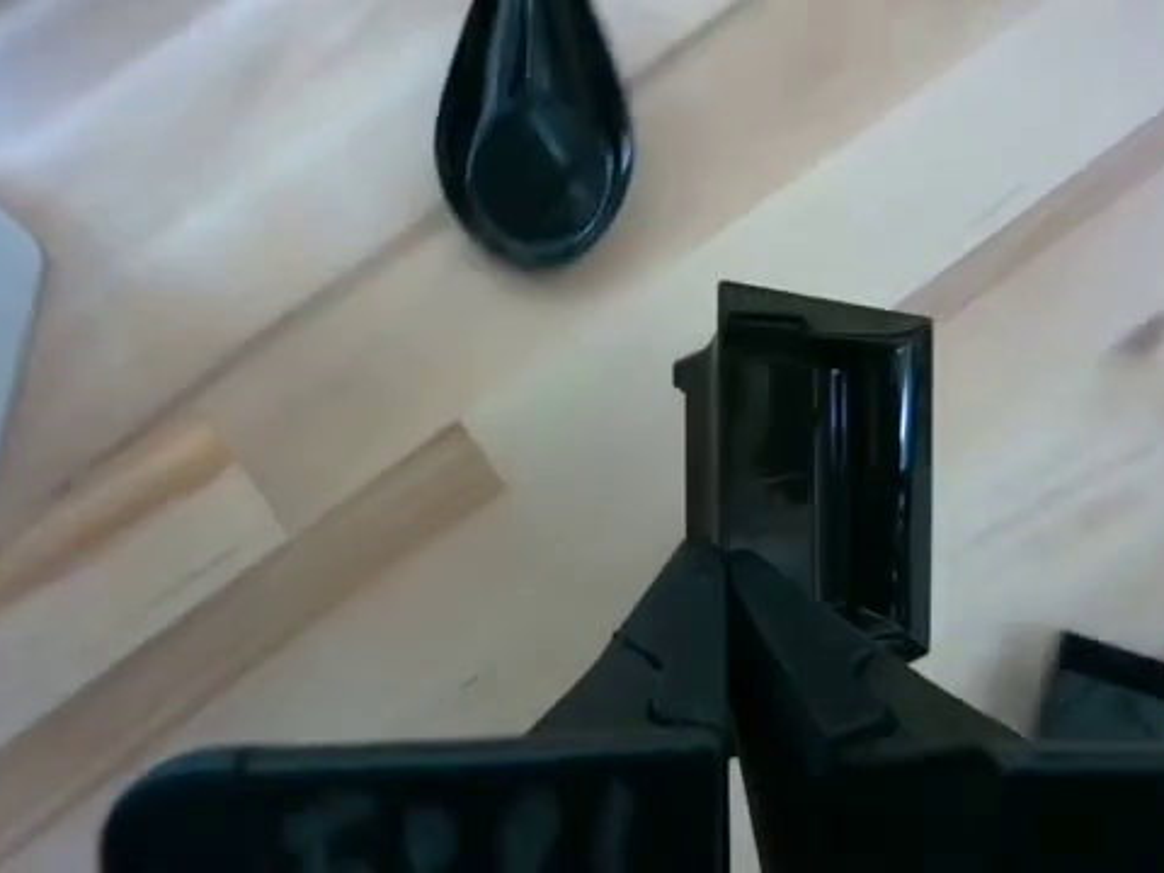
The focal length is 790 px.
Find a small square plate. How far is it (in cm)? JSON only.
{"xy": [828, 495], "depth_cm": 14.1}
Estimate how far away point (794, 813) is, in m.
0.07
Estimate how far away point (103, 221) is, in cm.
20.7
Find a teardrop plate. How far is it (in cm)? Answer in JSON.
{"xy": [534, 141], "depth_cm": 19.8}
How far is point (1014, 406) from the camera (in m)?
0.21
